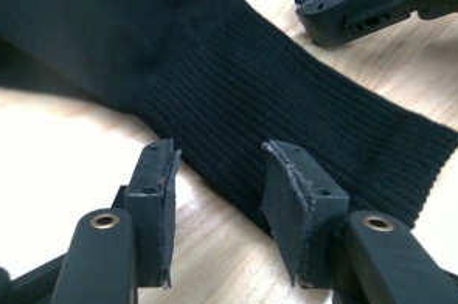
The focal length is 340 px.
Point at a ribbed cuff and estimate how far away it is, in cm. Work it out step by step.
Pixel: (241, 90)
Edge pixels: (165, 64), (417, 215)
Span in pixels = √((417 − 165)² + (215 − 64)²) = 294 px
Actual span ≈ 9.7 cm
Depth = focal length × actual span / span in pixels = 340 × 9.7 / 294 = 11.2 cm
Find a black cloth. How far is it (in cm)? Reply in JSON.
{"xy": [145, 36], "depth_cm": 12.9}
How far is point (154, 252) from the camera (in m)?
0.073
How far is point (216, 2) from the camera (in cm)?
14.5
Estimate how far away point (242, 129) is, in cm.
11.3
